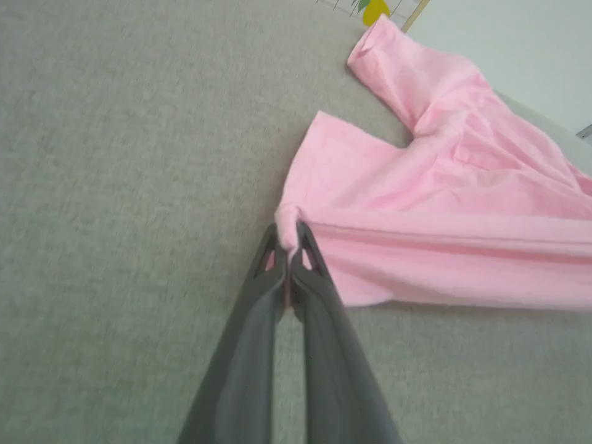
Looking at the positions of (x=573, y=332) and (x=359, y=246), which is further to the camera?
(x=573, y=332)

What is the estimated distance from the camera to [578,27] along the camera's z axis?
97.1 cm

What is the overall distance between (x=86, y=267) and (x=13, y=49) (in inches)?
5.29

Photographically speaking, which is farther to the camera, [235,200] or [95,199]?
[235,200]

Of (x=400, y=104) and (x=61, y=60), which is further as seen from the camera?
(x=400, y=104)

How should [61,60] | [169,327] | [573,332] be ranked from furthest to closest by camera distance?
[573,332], [61,60], [169,327]

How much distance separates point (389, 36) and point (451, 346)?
0.281 m

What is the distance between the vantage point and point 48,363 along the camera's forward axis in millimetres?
107

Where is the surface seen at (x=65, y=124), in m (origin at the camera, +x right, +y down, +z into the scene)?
(-0.117, -0.050, 0.142)

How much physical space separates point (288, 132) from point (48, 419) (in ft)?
0.614

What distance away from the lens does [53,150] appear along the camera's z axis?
134 mm

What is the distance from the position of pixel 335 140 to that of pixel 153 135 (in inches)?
4.54

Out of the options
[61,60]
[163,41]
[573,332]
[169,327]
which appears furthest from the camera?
[573,332]

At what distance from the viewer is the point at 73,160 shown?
0.137m

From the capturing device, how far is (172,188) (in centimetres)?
15.2

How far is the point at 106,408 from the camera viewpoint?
111 millimetres

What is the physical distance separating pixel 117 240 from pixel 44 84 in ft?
0.321

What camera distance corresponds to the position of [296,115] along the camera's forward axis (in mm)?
214

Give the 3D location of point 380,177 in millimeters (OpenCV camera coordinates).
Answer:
(54, -29, 198)

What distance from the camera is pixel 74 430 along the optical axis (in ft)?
0.343

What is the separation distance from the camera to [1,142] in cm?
12.6

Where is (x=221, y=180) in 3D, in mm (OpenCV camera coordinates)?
(-42, -24, 166)

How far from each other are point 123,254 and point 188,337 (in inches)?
1.86
